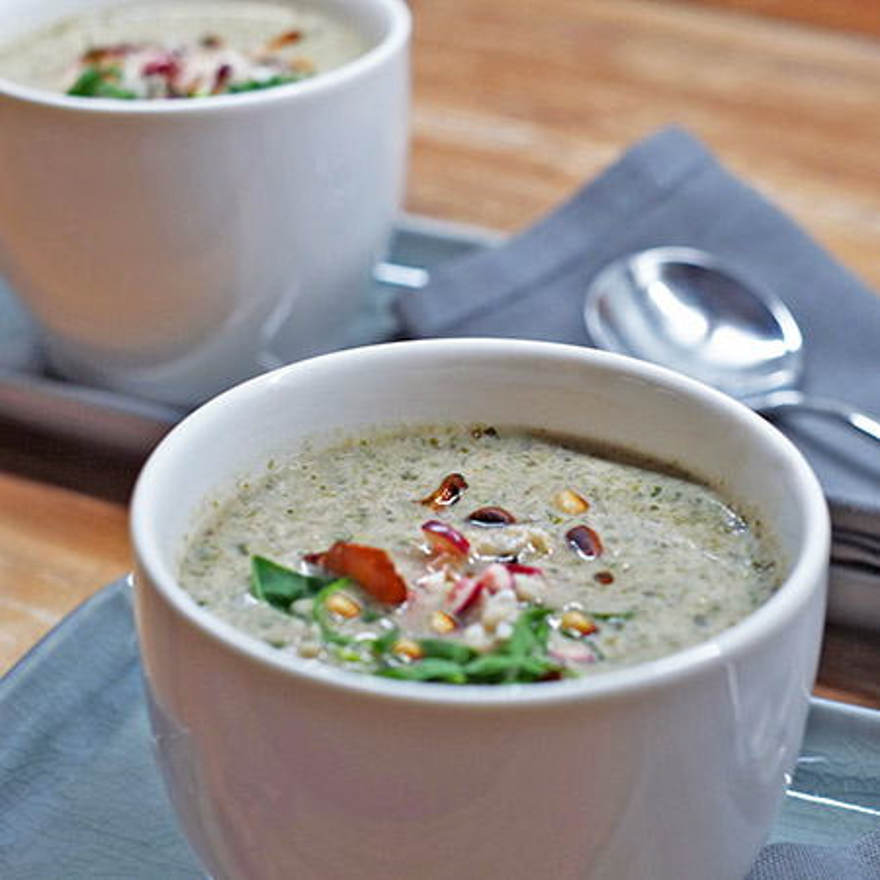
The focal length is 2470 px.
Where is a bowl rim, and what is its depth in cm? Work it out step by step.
Position in the image: (540, 691)
Edge pixels: (135, 538), (828, 556)
Apparent size = √((828 − 135)² + (556 − 538)²) = 693 px
Actual size ≈ 12.0 cm
Distance from the camera = focal length × actual size / apparent size = 2470 × 12.0 / 693 = 42.8 cm
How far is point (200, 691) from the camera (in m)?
0.44
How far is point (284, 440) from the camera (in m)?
0.51
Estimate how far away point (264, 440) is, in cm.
50.6
